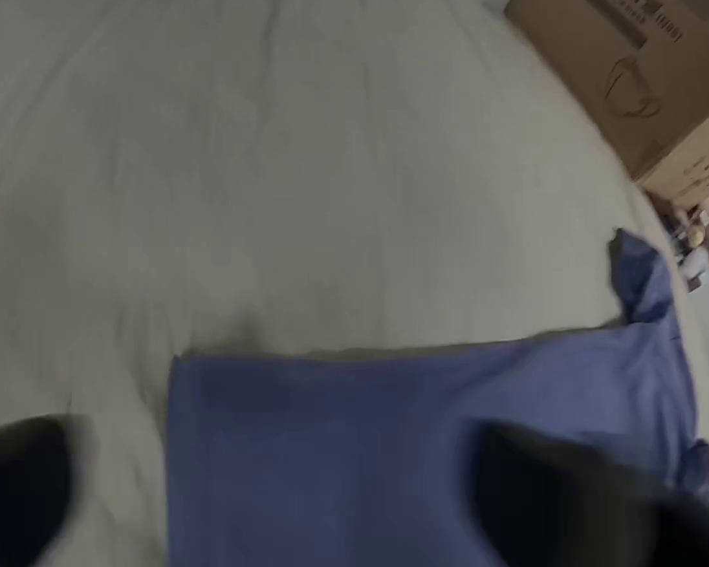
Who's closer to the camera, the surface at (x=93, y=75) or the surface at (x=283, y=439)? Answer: The surface at (x=283, y=439), I think.
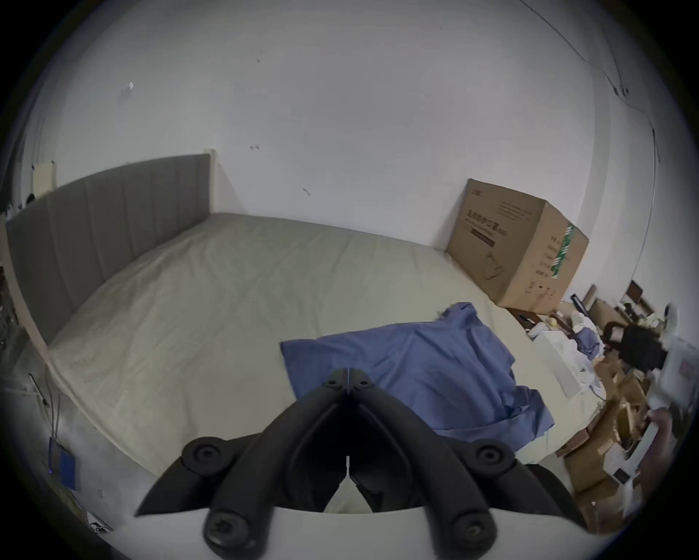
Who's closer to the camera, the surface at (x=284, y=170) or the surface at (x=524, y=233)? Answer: The surface at (x=524, y=233), I think.
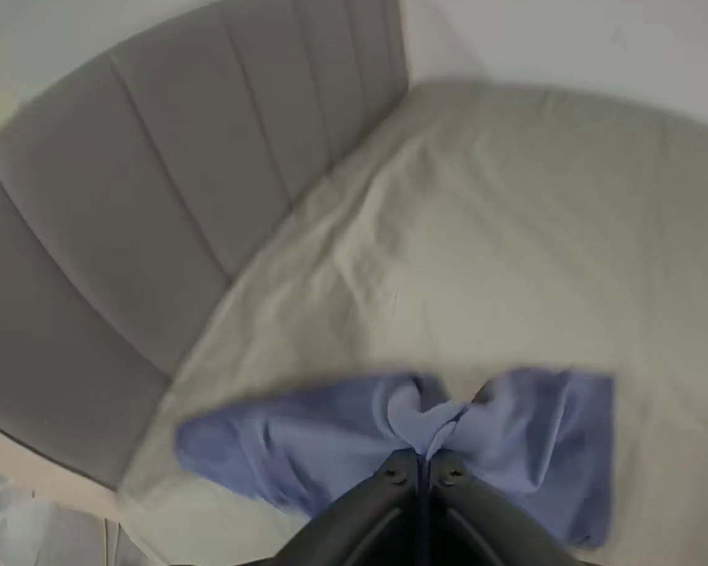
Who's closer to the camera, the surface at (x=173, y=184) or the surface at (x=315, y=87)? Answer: The surface at (x=173, y=184), I think.
